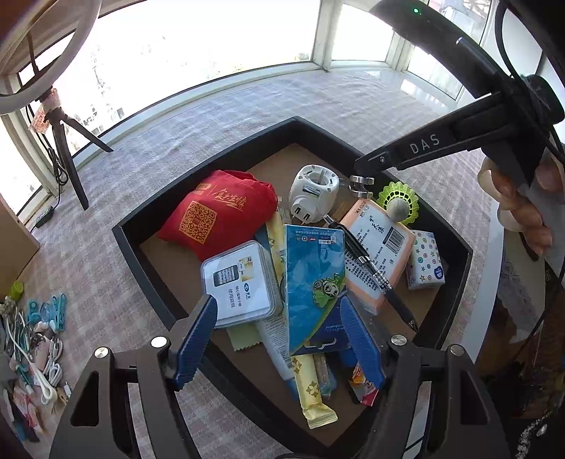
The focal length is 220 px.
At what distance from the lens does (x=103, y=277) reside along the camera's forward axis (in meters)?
0.21

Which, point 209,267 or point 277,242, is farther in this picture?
point 277,242

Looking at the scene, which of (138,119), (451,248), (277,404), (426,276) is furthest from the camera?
(138,119)

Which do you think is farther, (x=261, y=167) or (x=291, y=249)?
(x=261, y=167)

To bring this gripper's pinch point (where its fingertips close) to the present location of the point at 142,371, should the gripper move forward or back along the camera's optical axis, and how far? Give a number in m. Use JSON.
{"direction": "back", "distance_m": 0.079}

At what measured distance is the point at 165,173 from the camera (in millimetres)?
303

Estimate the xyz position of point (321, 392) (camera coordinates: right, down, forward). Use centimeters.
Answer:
(3.5, 12.5, 14.3)

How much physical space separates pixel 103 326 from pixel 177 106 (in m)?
0.48

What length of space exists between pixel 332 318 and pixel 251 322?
7.9 centimetres

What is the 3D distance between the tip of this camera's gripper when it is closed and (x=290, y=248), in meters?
0.06

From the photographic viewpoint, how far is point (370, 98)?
0.51m

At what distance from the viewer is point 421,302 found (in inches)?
8.92

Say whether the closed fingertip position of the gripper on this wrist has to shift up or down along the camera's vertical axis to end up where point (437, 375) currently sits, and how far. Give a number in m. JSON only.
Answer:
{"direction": "down", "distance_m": 0.017}

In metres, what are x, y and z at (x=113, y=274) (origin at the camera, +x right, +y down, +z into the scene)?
(-0.215, 0.046, 0.218)

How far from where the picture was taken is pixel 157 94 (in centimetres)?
37.5

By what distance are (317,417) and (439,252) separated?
0.27 m

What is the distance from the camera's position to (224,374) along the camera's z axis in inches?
5.95

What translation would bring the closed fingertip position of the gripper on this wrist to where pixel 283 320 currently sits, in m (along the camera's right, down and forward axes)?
(0.004, 0.038, 0.054)

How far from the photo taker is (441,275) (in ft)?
0.71

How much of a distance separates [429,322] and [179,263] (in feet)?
1.01

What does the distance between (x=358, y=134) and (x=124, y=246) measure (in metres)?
0.44

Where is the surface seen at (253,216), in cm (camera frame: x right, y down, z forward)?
(-2.6, -2.3, 22.1)

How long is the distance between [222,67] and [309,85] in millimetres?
249

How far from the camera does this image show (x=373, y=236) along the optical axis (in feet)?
0.69

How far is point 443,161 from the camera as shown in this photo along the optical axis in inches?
15.32

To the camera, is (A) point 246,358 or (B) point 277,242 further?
(B) point 277,242

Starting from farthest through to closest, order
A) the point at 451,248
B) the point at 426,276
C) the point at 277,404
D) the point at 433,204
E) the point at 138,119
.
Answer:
the point at 138,119 → the point at 433,204 → the point at 451,248 → the point at 426,276 → the point at 277,404
